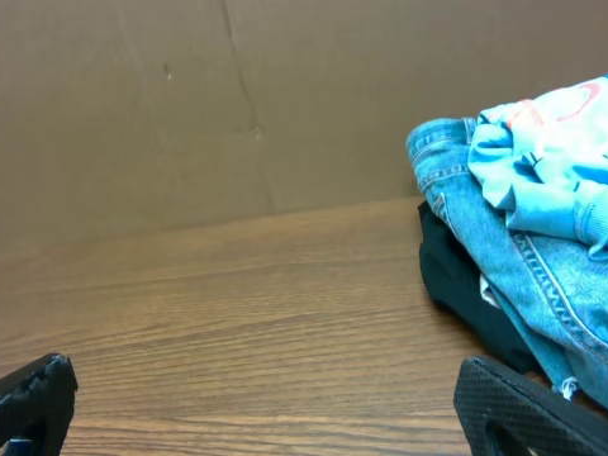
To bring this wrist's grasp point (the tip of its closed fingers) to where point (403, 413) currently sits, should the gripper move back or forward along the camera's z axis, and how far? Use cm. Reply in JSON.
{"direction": "forward", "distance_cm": 20.5}

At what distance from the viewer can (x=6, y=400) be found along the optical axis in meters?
0.067

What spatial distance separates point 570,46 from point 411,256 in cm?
32.2

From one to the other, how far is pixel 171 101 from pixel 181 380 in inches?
15.32

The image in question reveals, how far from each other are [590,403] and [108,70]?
63.0 cm

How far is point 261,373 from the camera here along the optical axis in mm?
353

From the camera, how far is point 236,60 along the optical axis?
1.772 ft

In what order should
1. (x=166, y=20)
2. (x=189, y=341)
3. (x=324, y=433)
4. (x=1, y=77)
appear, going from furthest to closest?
(x=1, y=77), (x=166, y=20), (x=189, y=341), (x=324, y=433)

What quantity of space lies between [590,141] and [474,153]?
0.089 meters

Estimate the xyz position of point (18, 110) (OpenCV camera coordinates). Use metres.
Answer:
(-0.435, -0.179, 0.583)

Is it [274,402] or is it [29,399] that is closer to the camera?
[29,399]

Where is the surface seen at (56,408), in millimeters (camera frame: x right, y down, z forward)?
(-54, 39, 84)

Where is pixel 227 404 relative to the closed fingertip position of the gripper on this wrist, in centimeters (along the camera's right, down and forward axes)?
(-5.3, 10.9, 23.3)

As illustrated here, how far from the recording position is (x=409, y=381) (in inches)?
12.75

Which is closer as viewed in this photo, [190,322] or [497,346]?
[497,346]

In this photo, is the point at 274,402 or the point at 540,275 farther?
the point at 274,402

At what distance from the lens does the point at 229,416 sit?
12.49 inches

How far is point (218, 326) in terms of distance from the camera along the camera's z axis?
419mm

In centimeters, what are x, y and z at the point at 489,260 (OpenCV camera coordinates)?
(14.7, 2.6, 34.1)

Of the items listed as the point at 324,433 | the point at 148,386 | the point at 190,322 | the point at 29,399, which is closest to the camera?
the point at 29,399

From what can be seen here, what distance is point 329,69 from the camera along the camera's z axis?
0.542 m

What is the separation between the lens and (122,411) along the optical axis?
1.101 feet

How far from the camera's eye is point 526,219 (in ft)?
1.073

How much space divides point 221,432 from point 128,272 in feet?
1.075

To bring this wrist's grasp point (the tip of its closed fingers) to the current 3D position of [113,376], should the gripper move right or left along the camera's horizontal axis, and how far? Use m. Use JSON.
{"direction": "left", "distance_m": 0.172}

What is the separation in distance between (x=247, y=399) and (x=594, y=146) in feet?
1.106

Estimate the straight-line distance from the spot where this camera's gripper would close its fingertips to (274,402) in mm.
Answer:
251
